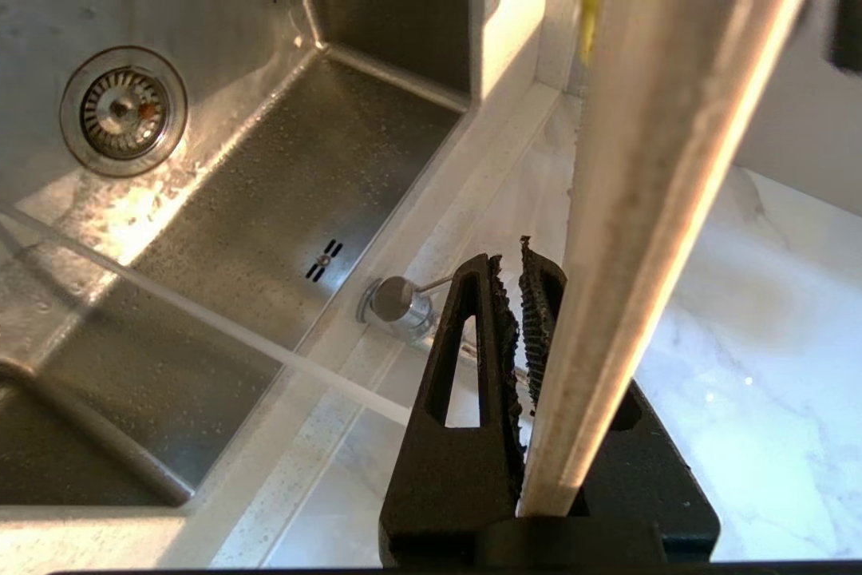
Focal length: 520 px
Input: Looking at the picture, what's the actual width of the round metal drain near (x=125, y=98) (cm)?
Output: Looks like 11 centimetres.
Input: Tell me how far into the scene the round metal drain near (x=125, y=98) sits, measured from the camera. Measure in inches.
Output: 17 inches.
